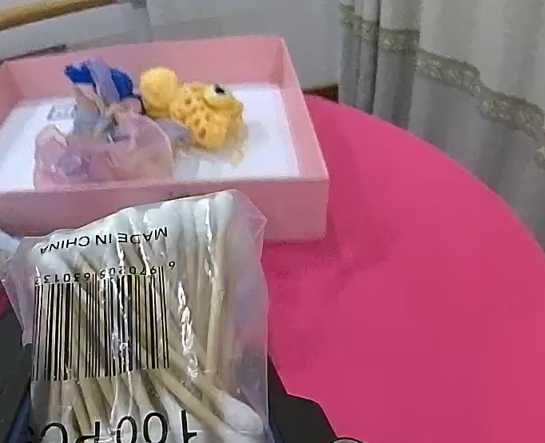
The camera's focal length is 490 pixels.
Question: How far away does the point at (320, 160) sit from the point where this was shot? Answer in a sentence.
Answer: Along the camera's viewing axis, the point at (320, 160) is 299 millimetres out.

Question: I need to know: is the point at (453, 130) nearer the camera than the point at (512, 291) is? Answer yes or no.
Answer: No

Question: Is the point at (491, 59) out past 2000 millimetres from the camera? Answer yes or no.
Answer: No

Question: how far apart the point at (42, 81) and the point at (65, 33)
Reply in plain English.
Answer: Straight-line distance, the point at (42, 81) to the point at (65, 33): 1184 millimetres.

